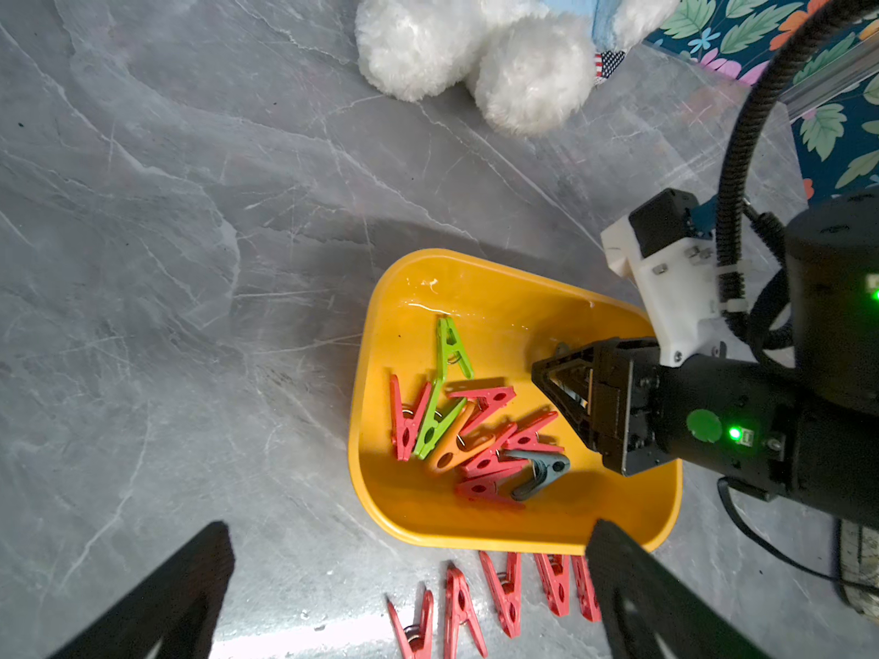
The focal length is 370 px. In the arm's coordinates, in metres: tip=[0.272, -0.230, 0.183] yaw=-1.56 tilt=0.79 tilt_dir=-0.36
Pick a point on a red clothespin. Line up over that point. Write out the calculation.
Red clothespin: pixel (458, 593)
Going straight down, the gripper lands at: (330, 475)
Gap right in the image ≈ 0.092 m
Gap up in the image ≈ -0.077 m
Image right, in the arm's axes = (cos(yaw), sin(yaw)) = (cos(-1.56), sin(-1.56)) = (0.011, -1.000)
Image up, in the arm's axes = (-sin(yaw), cos(yaw)) = (1.000, 0.011)
Move = gap right · image right + gap up · image up = 0.092 · (0.011, -1.000) + (-0.077) · (1.000, 0.011) = (-0.076, -0.093) m
Goal = tip + move = (0.272, -0.230) + (-0.076, -0.093) = (0.196, -0.323) m
Length of the move = √((-0.076)² + (-0.093)²) = 0.120 m
Lined up to begin with (within 0.02 m)? 0.120 ≥ 0.02, so no
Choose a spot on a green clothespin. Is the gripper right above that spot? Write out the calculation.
Green clothespin: pixel (451, 346)
Going straight down, the gripper lands at: (330, 475)
Gap right in the image ≈ 0.085 m
Gap up in the image ≈ 0.087 m
Image right, in the arm's axes = (cos(yaw), sin(yaw)) = (cos(-1.56), sin(-1.56)) = (0.011, -1.000)
Image up, in the arm's axes = (-sin(yaw), cos(yaw)) = (1.000, 0.011)
Move = gap right · image right + gap up · image up = 0.085 · (0.011, -1.000) + 0.087 · (1.000, 0.011) = (0.088, -0.084) m
Goal = tip + move = (0.272, -0.230) + (0.088, -0.084) = (0.360, -0.314) m
Length of the move = √(0.088² + (-0.084)²) = 0.122 m
Lined up (within 0.02 m)? 0.122 ≥ 0.02, so no
